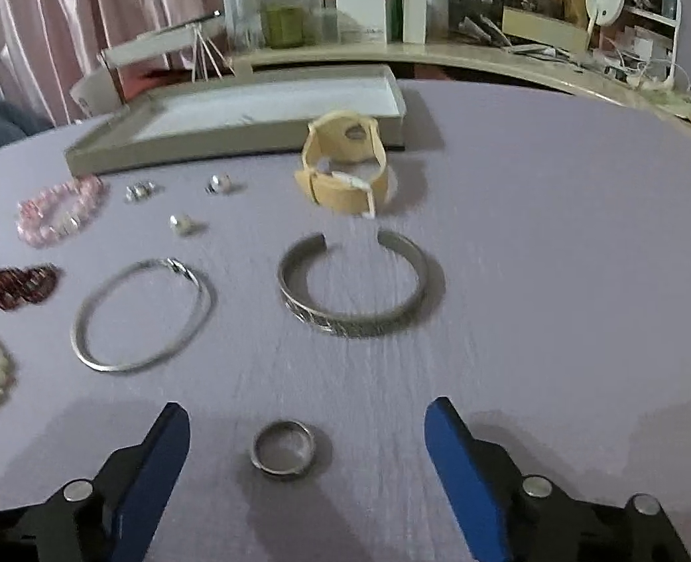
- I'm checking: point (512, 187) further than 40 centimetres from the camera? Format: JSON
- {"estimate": false}
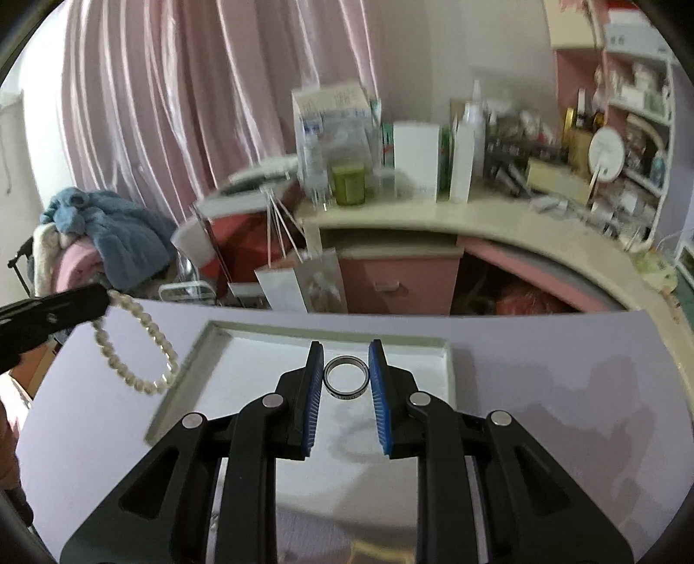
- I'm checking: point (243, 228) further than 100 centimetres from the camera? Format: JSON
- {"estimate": false}
